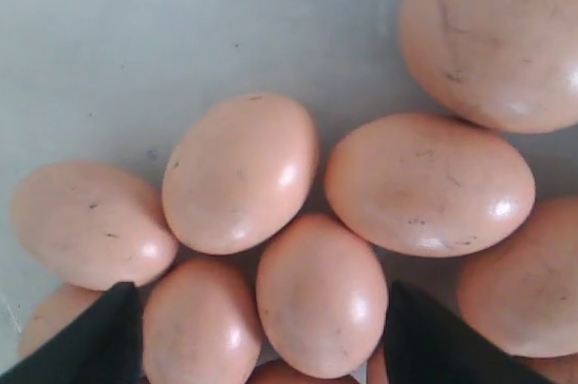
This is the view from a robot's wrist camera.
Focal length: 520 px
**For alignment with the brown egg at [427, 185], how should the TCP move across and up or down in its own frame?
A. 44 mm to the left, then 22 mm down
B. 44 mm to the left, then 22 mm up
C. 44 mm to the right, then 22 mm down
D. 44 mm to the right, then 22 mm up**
D

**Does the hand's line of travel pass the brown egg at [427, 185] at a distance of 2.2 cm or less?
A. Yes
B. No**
B

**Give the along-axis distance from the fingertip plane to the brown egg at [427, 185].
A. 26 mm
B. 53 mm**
A

